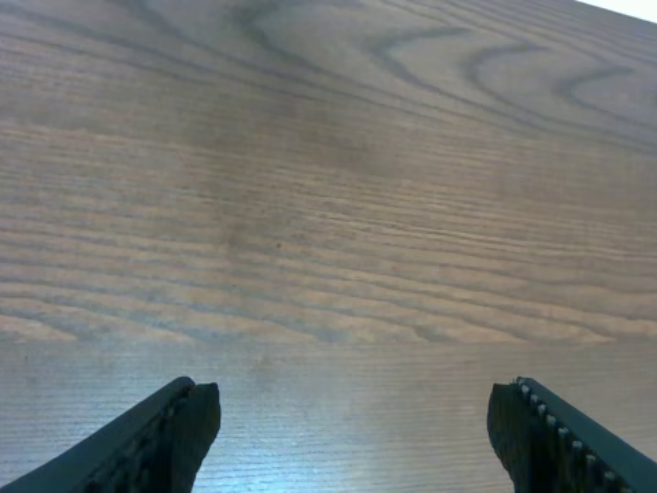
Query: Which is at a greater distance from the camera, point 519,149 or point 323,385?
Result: point 519,149
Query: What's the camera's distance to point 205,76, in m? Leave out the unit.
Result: 0.342
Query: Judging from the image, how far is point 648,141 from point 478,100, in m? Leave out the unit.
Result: 0.207
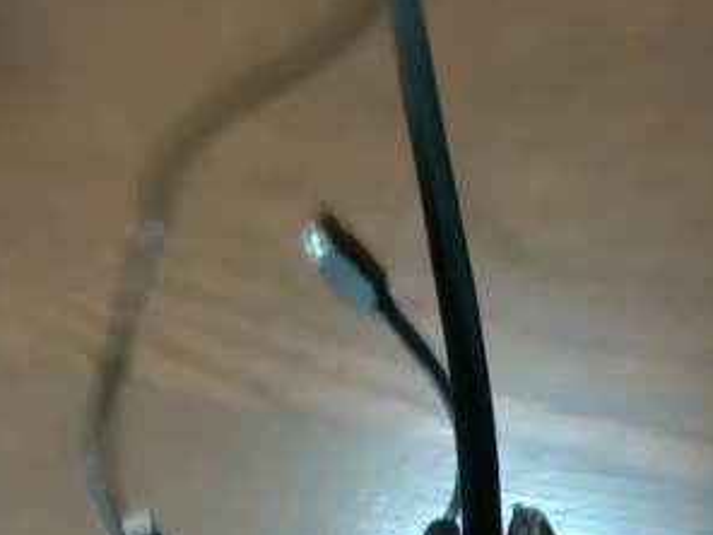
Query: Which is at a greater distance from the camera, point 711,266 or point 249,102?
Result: point 249,102
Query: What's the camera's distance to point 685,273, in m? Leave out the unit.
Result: 0.262
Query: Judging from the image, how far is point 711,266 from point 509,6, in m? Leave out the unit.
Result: 0.118
